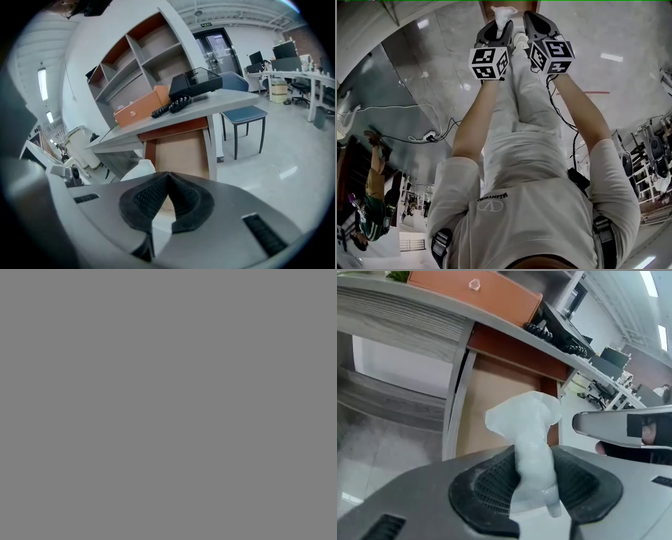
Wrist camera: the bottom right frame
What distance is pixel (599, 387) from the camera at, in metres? 2.303 metres
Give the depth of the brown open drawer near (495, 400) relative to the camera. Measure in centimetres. 23.5 centimetres
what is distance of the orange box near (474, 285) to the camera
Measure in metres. 0.141 metres
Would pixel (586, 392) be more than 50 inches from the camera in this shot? yes
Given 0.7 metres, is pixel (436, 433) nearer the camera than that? yes
